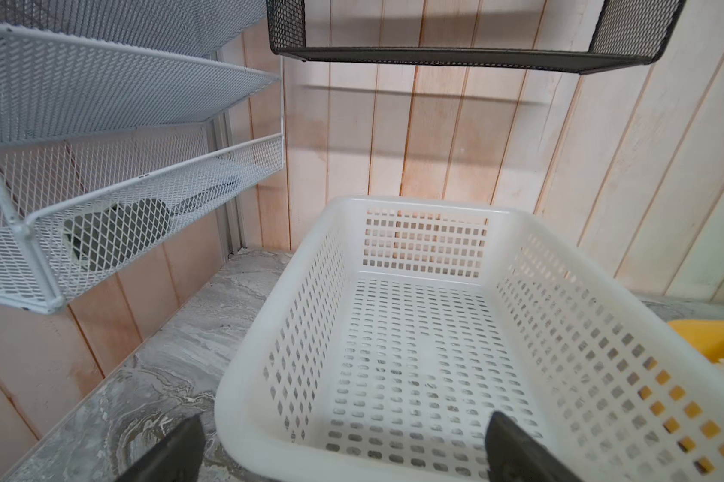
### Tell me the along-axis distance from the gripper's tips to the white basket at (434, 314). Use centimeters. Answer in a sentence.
Along the gripper's pointing direction, the white basket at (434, 314) lies ahead of the fingertips by 22.4 cm.

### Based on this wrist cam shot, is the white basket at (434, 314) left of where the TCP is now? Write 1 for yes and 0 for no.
0

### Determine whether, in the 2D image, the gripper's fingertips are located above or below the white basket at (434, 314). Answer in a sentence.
In the 2D image, the gripper's fingertips are below the white basket at (434, 314).

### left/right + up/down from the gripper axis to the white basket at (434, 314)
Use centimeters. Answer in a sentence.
Aligning the claw with the white basket at (434, 314) in the gripper's own frame takes 11.1 cm right and 12.4 cm down.

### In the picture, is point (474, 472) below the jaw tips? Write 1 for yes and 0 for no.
1.

